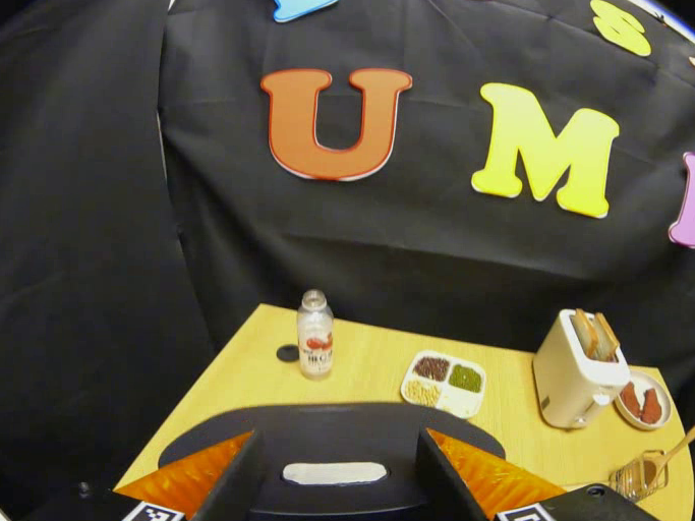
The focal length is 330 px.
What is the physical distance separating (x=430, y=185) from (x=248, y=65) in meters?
0.512

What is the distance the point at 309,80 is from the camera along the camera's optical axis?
0.591m

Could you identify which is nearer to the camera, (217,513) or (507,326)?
(217,513)

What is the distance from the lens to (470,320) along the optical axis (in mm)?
740

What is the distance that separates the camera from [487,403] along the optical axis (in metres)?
0.492

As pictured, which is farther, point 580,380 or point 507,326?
point 507,326

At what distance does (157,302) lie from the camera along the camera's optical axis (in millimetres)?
720

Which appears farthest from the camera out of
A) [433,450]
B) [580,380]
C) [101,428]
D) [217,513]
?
[101,428]

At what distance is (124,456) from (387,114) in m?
1.200

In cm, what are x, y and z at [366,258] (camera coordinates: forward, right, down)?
(72.6, 4.3, -0.4)

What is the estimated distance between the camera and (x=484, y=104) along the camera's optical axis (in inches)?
22.10

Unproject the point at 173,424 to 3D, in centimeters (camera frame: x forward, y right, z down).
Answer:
(40.5, -28.6, 28.9)

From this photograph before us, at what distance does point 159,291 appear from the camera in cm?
72.1

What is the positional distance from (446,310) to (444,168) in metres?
0.373

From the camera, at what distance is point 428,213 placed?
673 mm

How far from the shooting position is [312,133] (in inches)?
25.31

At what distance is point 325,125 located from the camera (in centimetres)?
63.3

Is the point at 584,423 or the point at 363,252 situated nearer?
the point at 584,423

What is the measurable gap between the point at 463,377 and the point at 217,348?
74.7cm

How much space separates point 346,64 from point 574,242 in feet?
2.219

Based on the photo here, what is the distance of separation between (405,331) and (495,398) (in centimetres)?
31.2

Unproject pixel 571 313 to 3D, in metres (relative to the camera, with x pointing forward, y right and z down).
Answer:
(0.510, 0.431, 0.101)

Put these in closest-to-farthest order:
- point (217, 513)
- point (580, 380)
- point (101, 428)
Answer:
1. point (217, 513)
2. point (580, 380)
3. point (101, 428)
